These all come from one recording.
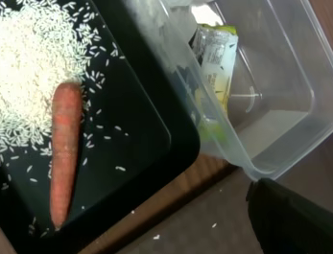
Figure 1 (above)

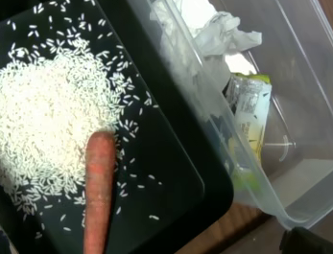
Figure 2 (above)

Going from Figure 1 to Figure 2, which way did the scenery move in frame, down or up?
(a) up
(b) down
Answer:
(b) down
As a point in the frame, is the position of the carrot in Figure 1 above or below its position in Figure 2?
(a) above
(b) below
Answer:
(a) above
